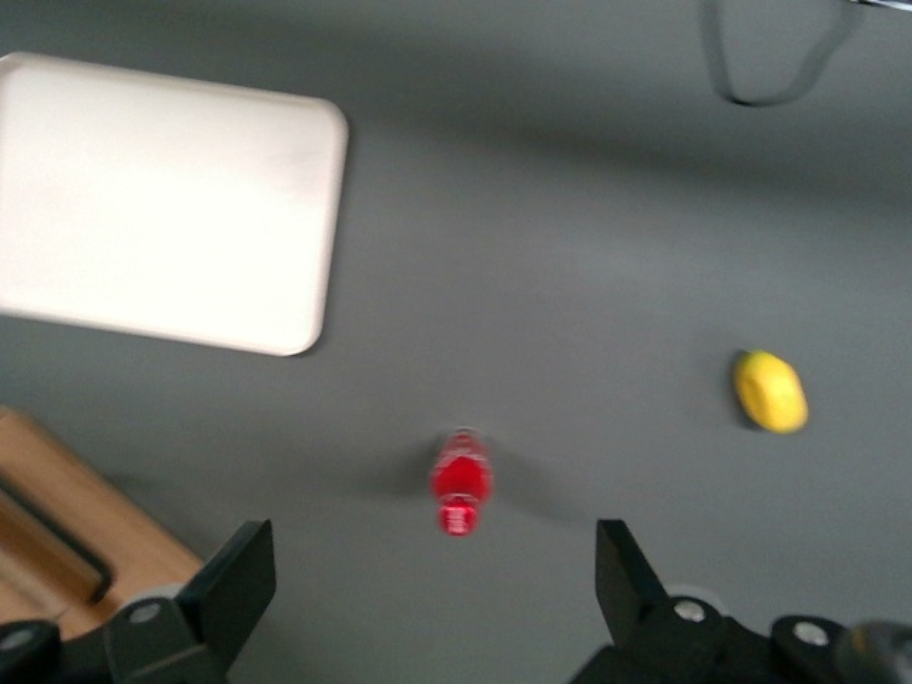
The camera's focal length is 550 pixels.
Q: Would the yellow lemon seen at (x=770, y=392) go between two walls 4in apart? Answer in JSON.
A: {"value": true}
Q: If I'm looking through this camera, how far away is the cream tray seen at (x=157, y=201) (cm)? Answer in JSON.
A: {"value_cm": 58.6}
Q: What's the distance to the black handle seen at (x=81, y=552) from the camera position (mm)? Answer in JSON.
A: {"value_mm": 520}
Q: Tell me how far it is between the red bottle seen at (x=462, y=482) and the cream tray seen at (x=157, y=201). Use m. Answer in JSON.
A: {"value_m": 0.442}
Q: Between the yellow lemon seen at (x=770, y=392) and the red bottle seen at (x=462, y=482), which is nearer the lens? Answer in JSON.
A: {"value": "red bottle"}
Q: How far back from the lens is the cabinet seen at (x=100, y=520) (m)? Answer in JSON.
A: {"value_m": 0.569}
